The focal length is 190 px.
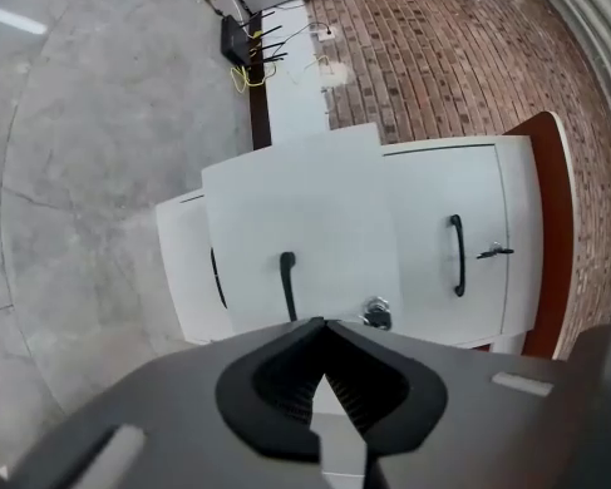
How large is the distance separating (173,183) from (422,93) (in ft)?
3.270

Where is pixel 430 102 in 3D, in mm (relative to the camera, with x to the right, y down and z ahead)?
(531, -612, 581)

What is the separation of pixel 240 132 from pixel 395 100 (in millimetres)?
692

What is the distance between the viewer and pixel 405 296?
0.862 ft

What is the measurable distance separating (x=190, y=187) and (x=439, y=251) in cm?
61.9

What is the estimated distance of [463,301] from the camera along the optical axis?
0.236 meters

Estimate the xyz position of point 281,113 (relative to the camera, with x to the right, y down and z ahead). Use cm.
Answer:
(-11.9, -59.5, 75.0)

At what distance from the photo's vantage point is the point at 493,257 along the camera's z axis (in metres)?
0.212

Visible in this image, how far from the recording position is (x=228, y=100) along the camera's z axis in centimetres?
64.1

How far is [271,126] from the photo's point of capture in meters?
0.771

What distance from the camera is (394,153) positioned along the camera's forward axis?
0.236 metres

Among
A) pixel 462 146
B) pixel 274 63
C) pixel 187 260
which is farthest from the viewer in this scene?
pixel 274 63

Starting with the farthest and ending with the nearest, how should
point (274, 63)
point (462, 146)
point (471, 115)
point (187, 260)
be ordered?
point (274, 63) > point (471, 115) > point (187, 260) > point (462, 146)

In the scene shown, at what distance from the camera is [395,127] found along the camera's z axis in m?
0.654

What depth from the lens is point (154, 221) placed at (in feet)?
1.270

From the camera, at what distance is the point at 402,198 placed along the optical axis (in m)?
0.243

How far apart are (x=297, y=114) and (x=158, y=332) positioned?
0.915 m

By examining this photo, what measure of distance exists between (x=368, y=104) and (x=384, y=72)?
0.645 feet

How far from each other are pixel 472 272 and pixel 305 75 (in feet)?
3.272

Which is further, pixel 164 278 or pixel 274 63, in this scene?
pixel 274 63

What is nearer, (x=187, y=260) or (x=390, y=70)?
(x=187, y=260)

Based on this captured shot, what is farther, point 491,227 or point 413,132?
point 413,132

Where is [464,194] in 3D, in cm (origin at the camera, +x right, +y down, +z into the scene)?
(22.9, -6.9, 21.3)
